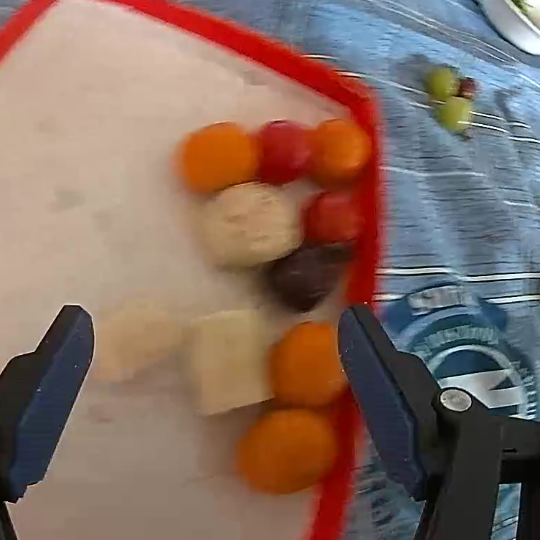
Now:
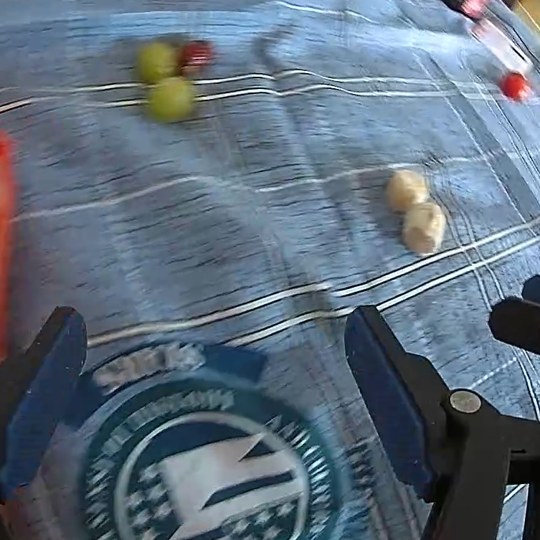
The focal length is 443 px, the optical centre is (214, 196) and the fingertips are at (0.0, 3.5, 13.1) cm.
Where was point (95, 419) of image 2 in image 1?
[409, 332]
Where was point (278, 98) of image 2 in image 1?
[512, 140]
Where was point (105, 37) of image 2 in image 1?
[405, 49]
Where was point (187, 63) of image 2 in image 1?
[462, 92]
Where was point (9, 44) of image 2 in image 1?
[335, 24]
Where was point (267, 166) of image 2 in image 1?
[508, 185]
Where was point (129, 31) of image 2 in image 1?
[423, 51]
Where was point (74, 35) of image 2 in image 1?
[383, 38]
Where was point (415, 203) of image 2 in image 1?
out of view
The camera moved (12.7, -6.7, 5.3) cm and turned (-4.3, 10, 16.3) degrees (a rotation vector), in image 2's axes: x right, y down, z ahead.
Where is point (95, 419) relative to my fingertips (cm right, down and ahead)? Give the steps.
In image 1: (409, 332)
Lens distortion: too large to triangulate
Estimated depth ≈ 16.8 cm
Right of the camera ≈ -5.1 cm
Down from the camera ≈ 9.6 cm
From the fingertips = (right, down, depth) - fingertips = (-5.1, 9.6, 16.8) - (0.0, 3.5, 13.1) = (-5.1, 6.1, 3.7) cm
Is that point where the fingertips would close? no
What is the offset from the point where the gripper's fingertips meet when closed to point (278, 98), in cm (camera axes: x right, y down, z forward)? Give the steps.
In image 1: (512, 140)
Lens distortion: too large to triangulate
Estimated depth ≈ 29.3 cm
Right of the camera = (x - centre x) * depth / focal length = (278 - 214) * 29.3 / 443 = 4.2 cm
Down from the camera = (y - centre y) * depth / focal length = (98 - 196) * 29.3 / 443 = -6.5 cm
From the fingertips = (right, down, depth) - fingertips = (4.2, -6.5, 29.3) - (0.0, 3.5, 13.1) = (4.2, -10.0, 16.2) cm
Is that point where the fingertips would close? no
